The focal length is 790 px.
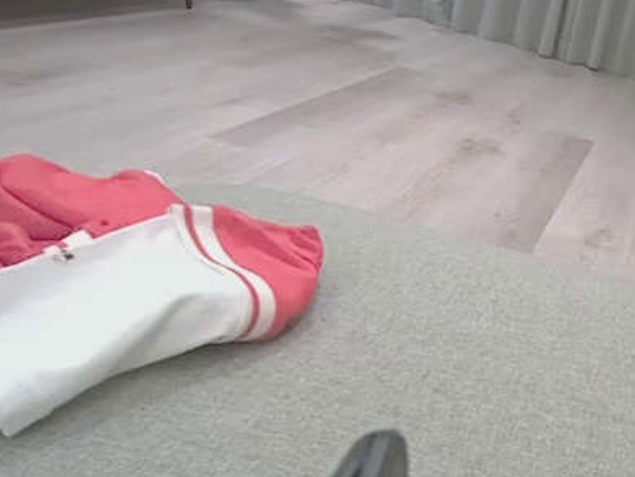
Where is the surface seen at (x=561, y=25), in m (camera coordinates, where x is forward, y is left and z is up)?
(3.699, -1.105, 0.991)

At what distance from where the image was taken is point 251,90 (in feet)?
7.43

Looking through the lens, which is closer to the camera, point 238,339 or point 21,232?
point 238,339

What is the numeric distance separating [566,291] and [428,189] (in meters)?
1.32

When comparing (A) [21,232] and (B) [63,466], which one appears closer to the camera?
(B) [63,466]

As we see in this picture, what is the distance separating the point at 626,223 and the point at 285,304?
1.54m

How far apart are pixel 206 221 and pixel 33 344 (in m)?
0.10

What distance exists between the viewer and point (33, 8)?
108.23 inches

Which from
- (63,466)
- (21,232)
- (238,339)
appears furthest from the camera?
(21,232)

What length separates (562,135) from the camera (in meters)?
2.37

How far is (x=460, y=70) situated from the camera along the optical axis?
3034 millimetres

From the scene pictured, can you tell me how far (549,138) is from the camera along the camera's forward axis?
230.3cm

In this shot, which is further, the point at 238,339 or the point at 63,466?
the point at 238,339

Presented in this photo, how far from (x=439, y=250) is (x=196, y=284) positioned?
0.19m

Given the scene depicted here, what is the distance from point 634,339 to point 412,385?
0.422 ft

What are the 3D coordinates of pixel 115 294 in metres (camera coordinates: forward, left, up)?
(0.322, 0.070, -0.022)

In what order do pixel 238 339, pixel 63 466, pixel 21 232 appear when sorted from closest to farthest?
pixel 63 466 < pixel 238 339 < pixel 21 232

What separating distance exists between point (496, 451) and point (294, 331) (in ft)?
0.37

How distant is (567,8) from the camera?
3668 millimetres

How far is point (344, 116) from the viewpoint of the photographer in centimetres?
218.0

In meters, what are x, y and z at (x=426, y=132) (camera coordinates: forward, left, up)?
(2.162, -0.287, 0.279)

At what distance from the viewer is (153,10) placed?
3.02m

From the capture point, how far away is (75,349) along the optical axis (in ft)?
0.99
